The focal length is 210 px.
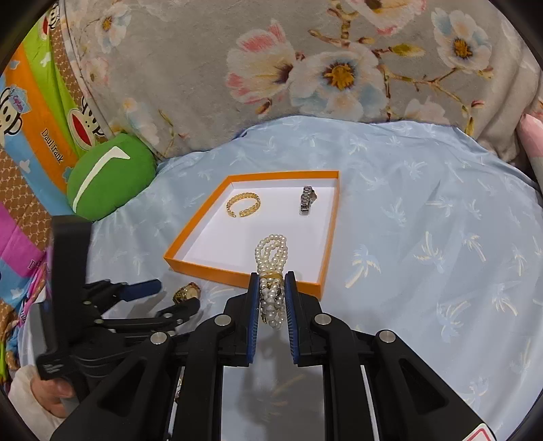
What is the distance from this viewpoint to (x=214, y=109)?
0.47 meters

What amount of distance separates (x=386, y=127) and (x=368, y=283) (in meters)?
0.38

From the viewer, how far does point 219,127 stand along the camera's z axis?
0.52 meters

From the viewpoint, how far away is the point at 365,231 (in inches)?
9.87

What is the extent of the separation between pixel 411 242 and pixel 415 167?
0.16m

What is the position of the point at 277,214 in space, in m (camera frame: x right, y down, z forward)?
(0.007, -0.020, 0.318)

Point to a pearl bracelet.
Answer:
(272, 258)

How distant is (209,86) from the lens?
0.41m

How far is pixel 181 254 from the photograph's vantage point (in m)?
0.29

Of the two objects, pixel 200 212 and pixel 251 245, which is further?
pixel 200 212

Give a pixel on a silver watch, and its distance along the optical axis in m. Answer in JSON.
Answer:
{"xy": [307, 199], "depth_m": 0.300}

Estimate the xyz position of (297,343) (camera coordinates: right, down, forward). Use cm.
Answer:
(0.9, 4.1, 6.7)

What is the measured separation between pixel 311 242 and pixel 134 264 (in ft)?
0.96

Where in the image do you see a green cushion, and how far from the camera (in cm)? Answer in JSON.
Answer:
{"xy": [109, 176], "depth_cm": 50.0}

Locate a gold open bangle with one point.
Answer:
(243, 204)

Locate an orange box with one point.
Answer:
(244, 275)

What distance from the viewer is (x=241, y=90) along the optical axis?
418 millimetres

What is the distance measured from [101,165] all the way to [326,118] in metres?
0.69

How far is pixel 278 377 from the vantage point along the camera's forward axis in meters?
0.15

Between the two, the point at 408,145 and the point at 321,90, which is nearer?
the point at 408,145

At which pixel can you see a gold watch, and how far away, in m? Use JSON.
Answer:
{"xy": [186, 292], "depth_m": 0.217}

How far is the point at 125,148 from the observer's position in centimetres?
54.1

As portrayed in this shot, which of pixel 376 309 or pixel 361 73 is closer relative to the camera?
pixel 376 309
